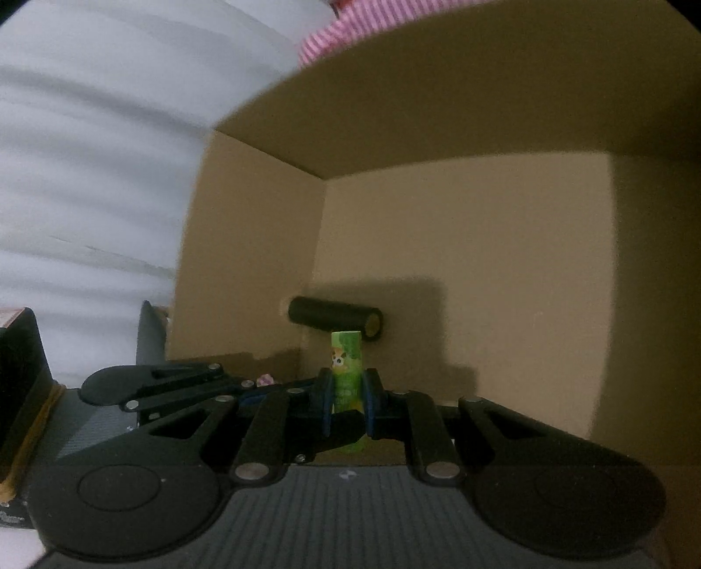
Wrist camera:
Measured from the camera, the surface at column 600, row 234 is 4.5 inches away.
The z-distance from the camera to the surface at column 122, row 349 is 33.2 inches.
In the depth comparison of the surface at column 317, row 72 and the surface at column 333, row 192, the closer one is the surface at column 317, row 72.
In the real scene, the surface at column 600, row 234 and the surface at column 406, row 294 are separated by 4.4 inches, point to point.
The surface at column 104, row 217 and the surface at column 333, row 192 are 34.0 inches apart.
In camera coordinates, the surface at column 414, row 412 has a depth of 3.2 inches.
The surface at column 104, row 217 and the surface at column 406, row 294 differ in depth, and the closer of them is the surface at column 406, row 294.
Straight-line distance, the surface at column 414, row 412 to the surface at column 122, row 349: 42.3 inches.
